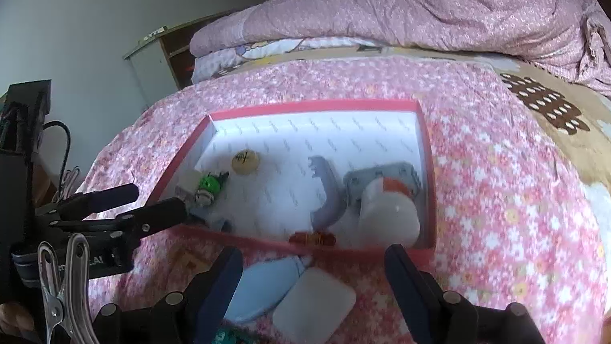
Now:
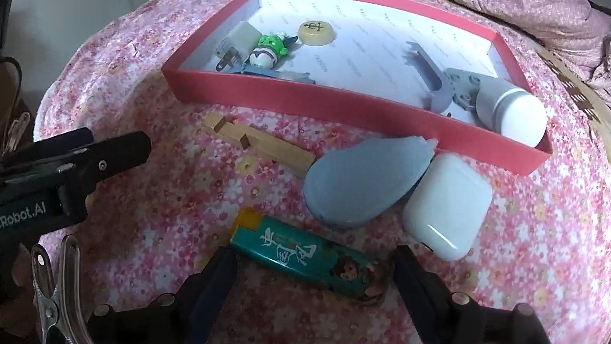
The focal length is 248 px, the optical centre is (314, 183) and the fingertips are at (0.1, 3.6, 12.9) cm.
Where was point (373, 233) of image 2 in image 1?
[260, 326]
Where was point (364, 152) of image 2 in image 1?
[250, 274]
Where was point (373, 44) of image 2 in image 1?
[290, 162]
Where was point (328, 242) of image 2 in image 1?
[232, 331]
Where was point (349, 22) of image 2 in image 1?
[278, 139]
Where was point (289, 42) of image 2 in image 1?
[223, 178]
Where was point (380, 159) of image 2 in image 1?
[259, 280]
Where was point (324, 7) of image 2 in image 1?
[262, 125]
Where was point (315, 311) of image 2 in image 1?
out of view
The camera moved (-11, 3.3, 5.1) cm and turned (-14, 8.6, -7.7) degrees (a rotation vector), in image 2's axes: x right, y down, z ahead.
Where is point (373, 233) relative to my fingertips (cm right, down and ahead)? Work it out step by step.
In image 1: (260, 326)
Lens distortion: too large to triangulate
Depth by eye ≈ 12.5 cm
Right of the camera = (x − centre x) × depth / focal length = (373 − 314) × 12.5 / 248 = 3.0 cm
Down from the camera = (y − centre y) × depth / focal length = (233 − 183) × 12.5 / 248 = 2.5 cm
From the fingertips = (right, down, depth) − fingertips = (3.0, 2.5, 12.5) − (0.1, 3.6, 12.9) = (2.9, -1.1, -0.4) cm
Between the fingers? maybe
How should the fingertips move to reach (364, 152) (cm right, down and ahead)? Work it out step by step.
In image 1: (250, 274)
Lens distortion: small
Corrected for the turn = (250, 274) rotated by (14, -8.6, 7.7) degrees = (205, 201)
Disparity in x = 205 − 364 = -159 px
Pixels from centre = 205 − 314 = -109 px
Depth = (focal length × move right − pixels from centre × move ahead) / disparity = (248 × (-11) − (-109) × 5.1) / (-159) = (-2728 − (-555.9)) / (-159) = -2172.1 / (-159) = 13.7 cm
Right of the camera = (x − centre x) × depth / focal length = (364 − 314) × 13.7 / 248 = 2.8 cm
Down from the camera = (y − centre y) × depth / focal length = (152 − 183) × 13.7 / 248 = -1.7 cm
From the fingertips = (right, down, depth) − fingertips = (2.8, -1.7, 13.7) − (0.1, 3.6, 12.9) = (2.7, -5.3, 0.8) cm
Between the fingers? no
